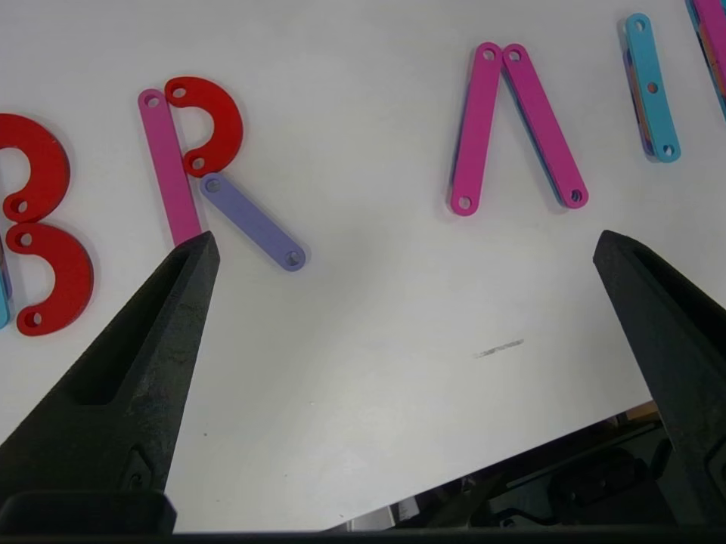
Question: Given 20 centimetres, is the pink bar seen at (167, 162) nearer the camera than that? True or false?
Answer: False.

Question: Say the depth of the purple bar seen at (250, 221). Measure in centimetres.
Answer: About 32.6 centimetres.

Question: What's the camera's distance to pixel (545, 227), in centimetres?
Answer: About 35.7 centimetres.

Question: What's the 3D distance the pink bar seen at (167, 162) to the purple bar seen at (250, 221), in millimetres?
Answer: About 68 millimetres.

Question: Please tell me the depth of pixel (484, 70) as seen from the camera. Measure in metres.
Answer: About 0.351 metres.

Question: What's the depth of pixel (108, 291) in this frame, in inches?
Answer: About 12.5 inches.

